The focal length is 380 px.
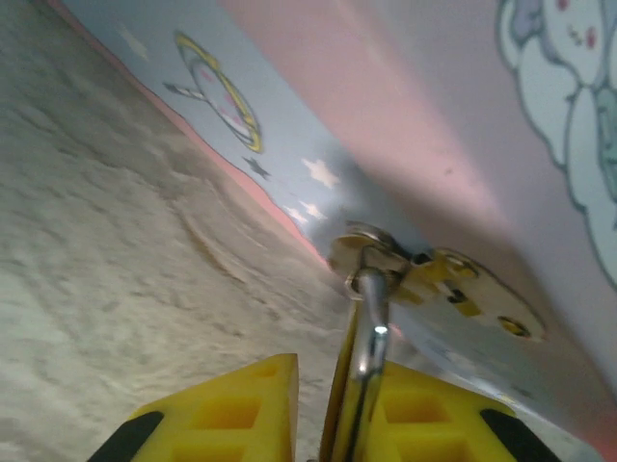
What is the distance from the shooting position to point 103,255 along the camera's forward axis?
85 millimetres

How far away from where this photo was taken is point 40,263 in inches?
3.12

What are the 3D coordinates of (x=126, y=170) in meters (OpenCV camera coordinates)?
(-0.043, -0.014, 0.086)

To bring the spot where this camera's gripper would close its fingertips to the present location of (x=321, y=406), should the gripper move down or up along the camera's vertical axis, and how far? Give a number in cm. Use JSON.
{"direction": "down", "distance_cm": 2.0}

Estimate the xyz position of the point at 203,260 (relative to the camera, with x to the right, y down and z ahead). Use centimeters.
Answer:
(-2.8, 0.7, 9.6)

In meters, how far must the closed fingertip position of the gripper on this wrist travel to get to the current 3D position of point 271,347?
0.020

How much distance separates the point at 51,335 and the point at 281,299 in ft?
0.180

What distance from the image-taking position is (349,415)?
0.216ft

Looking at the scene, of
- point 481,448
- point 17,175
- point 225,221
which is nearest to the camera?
point 481,448

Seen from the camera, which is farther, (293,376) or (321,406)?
(321,406)

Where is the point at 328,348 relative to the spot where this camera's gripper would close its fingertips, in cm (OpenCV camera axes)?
(0.3, 0.1, 2.4)

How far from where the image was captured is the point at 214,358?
0.100m

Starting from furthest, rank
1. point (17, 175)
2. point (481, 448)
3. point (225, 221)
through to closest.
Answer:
point (225, 221), point (17, 175), point (481, 448)

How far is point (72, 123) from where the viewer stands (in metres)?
0.080

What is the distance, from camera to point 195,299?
9.6 cm

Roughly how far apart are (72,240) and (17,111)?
0.028 m

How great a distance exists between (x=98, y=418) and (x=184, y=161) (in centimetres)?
6.4

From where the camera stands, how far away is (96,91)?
0.267 feet

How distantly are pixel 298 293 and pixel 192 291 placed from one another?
3.0cm

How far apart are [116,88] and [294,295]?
6.9 centimetres

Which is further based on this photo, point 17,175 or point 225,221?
point 225,221

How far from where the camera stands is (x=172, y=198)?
0.091 metres

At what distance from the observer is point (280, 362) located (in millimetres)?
83

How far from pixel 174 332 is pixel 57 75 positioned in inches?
2.48

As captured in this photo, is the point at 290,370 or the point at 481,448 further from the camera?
the point at 290,370

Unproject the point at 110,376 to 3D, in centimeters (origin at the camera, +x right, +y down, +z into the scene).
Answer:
(-4.8, 3.4, 8.8)

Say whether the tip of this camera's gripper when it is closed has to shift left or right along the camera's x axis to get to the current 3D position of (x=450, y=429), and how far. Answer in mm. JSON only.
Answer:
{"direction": "right", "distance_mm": 20}
